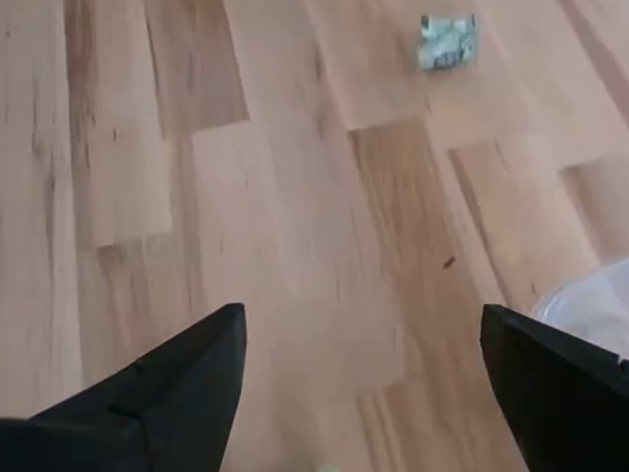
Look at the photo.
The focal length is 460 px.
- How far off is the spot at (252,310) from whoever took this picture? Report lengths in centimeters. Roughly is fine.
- Approximately 19 cm
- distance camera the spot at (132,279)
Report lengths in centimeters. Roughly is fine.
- Approximately 20 cm
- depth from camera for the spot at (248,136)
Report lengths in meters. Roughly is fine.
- Approximately 0.22 m
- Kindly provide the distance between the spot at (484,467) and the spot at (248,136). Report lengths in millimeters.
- Approximately 172 mm
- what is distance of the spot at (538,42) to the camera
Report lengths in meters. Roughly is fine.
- Approximately 0.23 m
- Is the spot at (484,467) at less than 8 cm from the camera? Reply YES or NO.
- NO
